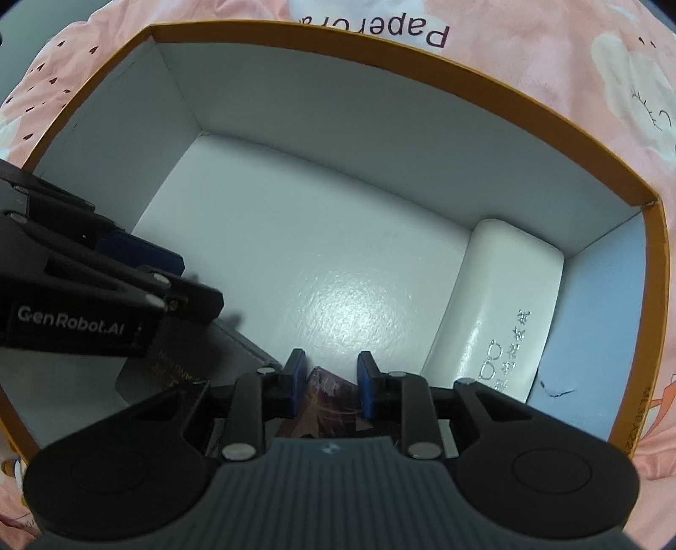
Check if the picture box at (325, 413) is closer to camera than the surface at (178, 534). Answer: no
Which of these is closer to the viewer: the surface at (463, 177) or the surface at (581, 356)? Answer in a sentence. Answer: I'd say the surface at (581, 356).
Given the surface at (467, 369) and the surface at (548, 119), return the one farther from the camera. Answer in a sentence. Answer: The surface at (467, 369) is the more distant one.
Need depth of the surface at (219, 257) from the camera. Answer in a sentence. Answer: Its depth is about 20.3 centimetres.
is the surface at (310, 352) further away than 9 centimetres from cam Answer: yes
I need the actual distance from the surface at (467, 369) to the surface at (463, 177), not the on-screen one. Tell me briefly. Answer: Approximately 10.2 centimetres.
